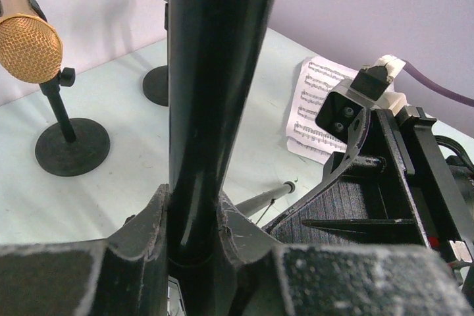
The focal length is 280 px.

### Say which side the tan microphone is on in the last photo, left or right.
Left

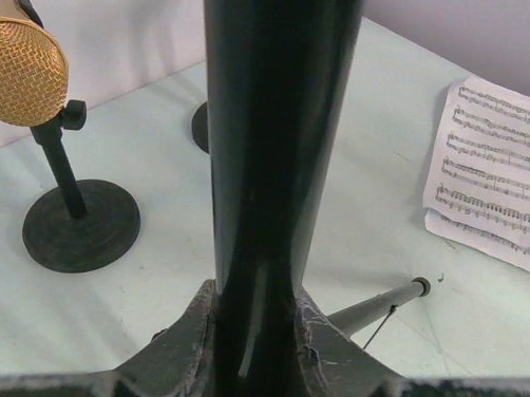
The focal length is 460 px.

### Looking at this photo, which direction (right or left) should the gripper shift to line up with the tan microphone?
Left

